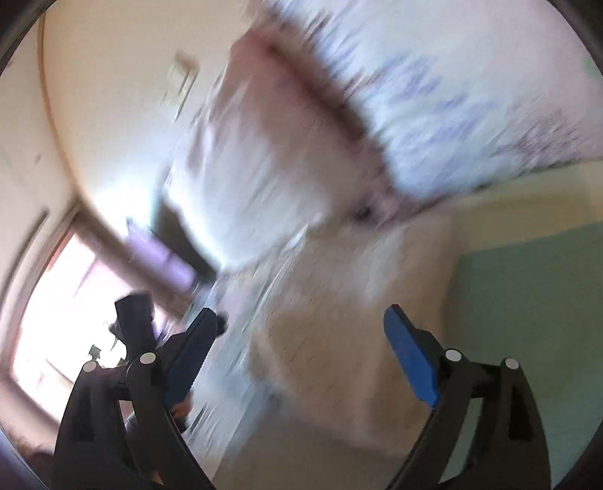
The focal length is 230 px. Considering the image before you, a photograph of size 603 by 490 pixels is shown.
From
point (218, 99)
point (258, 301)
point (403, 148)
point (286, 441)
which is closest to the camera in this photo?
point (286, 441)

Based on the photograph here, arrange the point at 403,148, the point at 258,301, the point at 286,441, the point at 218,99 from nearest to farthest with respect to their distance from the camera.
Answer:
the point at 286,441 → the point at 403,148 → the point at 218,99 → the point at 258,301

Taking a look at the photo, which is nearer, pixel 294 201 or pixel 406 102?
pixel 406 102

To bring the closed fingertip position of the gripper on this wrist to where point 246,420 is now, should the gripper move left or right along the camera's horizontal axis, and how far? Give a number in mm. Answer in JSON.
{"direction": "left", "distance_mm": 70}

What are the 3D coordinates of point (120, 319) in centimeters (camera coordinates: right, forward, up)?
(-21.9, 21.0, -8.9)

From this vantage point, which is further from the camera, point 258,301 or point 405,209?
point 258,301

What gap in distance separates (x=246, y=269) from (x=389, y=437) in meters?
0.53

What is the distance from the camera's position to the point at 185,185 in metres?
0.45

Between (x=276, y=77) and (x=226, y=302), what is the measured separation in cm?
50.1

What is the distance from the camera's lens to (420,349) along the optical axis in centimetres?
7.5

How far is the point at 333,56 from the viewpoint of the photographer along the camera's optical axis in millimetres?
207

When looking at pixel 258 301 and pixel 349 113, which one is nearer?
pixel 349 113

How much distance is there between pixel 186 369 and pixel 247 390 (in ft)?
0.81

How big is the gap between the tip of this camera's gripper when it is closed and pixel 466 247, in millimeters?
171

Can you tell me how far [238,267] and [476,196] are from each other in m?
0.55

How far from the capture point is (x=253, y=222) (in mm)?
411

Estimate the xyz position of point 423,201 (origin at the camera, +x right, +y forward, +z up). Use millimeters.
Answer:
(153, 257, 57)

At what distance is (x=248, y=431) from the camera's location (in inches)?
8.36

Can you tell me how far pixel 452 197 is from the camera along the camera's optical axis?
0.23m

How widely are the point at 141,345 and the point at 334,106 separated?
0.40 meters

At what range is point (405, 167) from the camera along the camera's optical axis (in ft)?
0.80

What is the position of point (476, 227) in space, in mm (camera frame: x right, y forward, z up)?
(176, 183, 20)

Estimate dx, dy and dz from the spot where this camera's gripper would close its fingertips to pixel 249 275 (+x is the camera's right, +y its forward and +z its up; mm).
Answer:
(-124, 423, -33)

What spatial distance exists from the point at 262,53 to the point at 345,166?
215 millimetres

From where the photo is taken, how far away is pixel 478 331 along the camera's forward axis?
12.8 centimetres

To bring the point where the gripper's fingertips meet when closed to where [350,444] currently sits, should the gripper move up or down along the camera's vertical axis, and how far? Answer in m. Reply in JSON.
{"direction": "down", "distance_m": 0.125}

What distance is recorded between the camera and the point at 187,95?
0.45 meters
